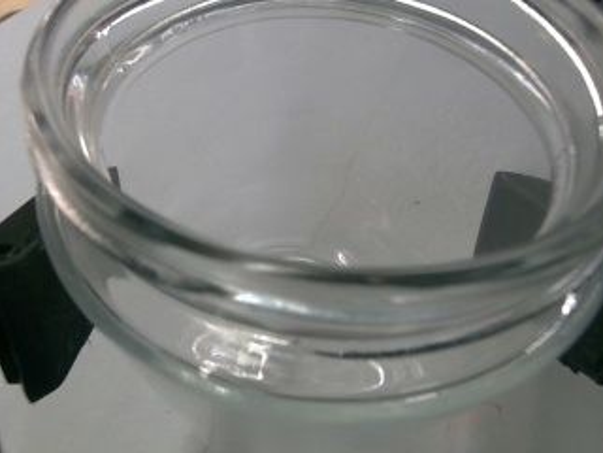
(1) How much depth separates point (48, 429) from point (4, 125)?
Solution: 9.0 centimeters
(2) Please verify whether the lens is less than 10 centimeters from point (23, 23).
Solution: no
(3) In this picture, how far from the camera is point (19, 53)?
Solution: 29.1 centimeters
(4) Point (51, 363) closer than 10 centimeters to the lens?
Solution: yes
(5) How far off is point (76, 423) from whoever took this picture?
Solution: 16.3 centimeters
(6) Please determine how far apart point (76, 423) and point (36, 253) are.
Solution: 12.9 centimeters
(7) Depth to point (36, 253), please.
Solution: 7.0 centimeters
